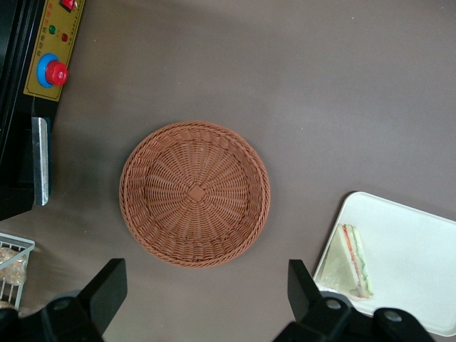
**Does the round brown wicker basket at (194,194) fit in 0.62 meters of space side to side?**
Yes

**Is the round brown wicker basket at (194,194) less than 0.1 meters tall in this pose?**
Yes

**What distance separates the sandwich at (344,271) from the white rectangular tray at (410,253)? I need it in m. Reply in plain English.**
Straight line: 0.189 meters.

